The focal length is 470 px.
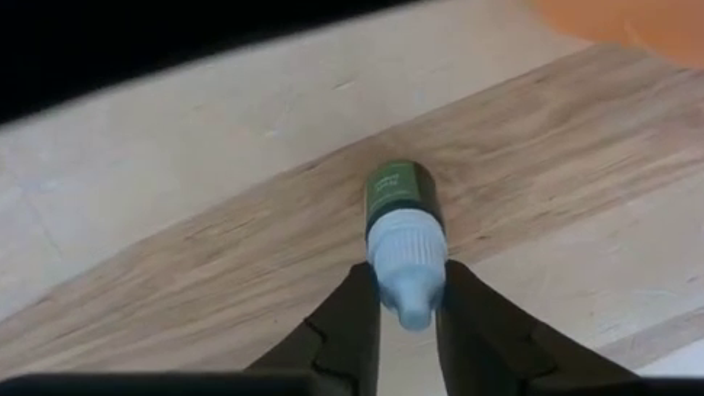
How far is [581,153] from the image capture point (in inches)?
5.21

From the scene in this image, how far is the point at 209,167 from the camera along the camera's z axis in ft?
0.434

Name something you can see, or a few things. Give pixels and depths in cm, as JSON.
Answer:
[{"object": "small teal-capped bottle", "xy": [404, 227], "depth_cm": 10.4}]

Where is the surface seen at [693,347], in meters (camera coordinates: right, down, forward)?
(0.112, 0.049, 0.149)

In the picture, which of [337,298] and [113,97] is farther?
[113,97]

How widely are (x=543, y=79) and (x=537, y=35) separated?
12 millimetres

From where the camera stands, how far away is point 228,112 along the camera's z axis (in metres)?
0.129

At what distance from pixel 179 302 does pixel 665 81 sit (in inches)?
6.06

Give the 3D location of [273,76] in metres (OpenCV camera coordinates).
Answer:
(-0.021, -0.032, 0.126)

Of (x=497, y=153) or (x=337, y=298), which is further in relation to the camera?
(x=497, y=153)

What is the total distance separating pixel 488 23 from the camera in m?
0.124

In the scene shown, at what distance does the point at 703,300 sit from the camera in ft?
0.474

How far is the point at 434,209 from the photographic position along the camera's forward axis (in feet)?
0.369

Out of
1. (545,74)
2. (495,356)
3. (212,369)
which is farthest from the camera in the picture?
(212,369)

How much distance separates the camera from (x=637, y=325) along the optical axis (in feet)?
0.480

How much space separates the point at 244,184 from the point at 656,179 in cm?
12.0

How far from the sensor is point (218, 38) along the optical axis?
12.4cm

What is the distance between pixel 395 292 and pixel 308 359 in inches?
1.47
